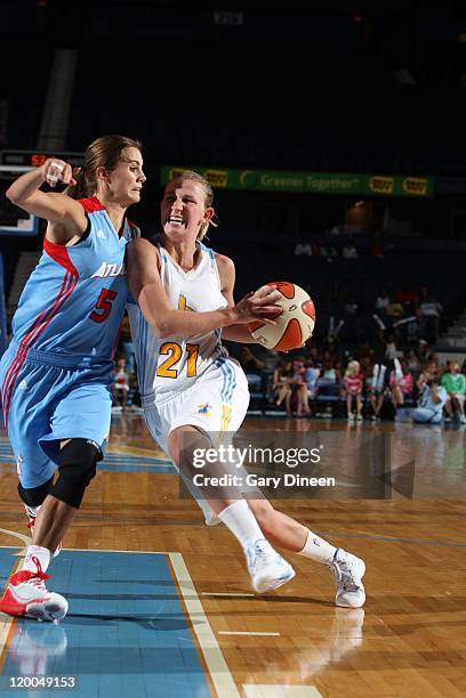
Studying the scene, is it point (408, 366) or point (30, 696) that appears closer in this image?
point (30, 696)

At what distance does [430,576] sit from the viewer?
5.38 meters

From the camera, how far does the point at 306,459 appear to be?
1267 centimetres

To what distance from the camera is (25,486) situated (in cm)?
440

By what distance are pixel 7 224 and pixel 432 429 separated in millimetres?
8642

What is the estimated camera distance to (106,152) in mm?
4281

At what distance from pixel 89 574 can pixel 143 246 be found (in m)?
1.81

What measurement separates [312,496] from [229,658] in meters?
5.10

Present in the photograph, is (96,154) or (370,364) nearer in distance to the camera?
(96,154)

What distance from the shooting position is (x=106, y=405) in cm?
424

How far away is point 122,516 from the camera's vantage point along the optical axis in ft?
23.3

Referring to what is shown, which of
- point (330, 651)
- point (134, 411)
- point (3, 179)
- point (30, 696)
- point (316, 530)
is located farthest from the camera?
point (134, 411)

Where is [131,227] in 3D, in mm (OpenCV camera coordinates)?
(-459, -552, 4543)

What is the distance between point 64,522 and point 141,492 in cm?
440

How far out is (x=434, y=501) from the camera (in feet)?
28.3

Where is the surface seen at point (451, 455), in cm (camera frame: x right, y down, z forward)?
(289, 141, 1322)

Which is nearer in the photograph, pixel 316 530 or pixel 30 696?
pixel 30 696

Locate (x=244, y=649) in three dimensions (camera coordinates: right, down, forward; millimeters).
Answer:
(46, 1144, 3805)

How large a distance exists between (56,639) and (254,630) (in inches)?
32.1

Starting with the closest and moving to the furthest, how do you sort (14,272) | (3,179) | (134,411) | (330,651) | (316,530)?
(330,651), (316,530), (3,179), (134,411), (14,272)

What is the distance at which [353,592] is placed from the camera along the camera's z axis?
457 centimetres

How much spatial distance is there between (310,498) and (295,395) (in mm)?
12654

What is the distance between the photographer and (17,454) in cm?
432
